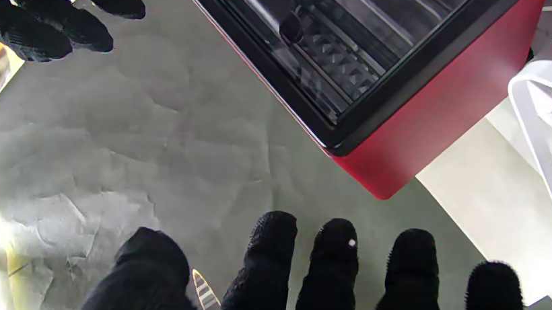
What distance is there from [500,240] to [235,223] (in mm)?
471

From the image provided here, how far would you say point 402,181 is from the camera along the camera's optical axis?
1.175 feet

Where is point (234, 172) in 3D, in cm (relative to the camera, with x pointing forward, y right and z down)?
(75.2, -8.1, 3.7)

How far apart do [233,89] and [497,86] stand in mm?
548

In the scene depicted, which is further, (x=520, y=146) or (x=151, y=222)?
(x=151, y=222)

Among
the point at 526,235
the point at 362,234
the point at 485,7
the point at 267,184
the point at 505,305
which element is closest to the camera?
the point at 505,305

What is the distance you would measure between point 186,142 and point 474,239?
0.581 meters

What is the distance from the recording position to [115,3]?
245 mm

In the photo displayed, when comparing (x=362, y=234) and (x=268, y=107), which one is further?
(x=268, y=107)

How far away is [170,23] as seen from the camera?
0.855 m

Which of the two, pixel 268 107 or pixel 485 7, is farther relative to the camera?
pixel 268 107

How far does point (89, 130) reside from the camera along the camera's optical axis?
892 millimetres

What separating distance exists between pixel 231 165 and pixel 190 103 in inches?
6.58

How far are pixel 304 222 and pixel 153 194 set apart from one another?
341mm

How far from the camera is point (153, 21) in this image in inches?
34.30

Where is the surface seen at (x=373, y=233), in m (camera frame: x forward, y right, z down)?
(0.631, 0.175, 0.140)

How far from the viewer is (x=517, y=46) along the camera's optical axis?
269mm

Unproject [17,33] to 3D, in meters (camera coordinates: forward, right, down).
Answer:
(0.212, -0.136, -0.063)

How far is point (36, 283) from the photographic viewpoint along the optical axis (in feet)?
2.817

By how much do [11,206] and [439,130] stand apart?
1.017 m

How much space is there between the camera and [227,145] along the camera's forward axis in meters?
0.766

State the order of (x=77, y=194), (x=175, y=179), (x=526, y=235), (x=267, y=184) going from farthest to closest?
(x=77, y=194) > (x=175, y=179) > (x=267, y=184) > (x=526, y=235)

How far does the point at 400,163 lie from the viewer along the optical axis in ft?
1.026
